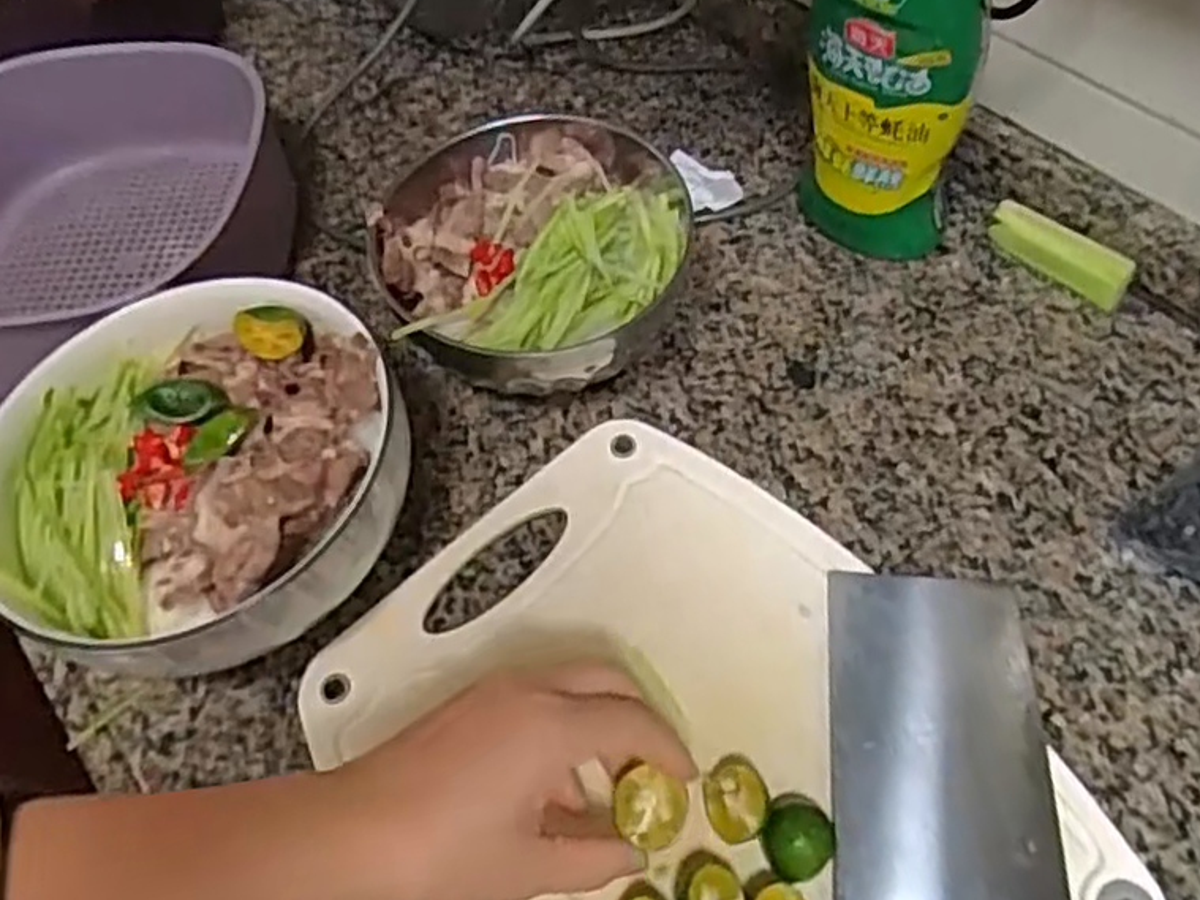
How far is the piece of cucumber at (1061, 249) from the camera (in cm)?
60.6
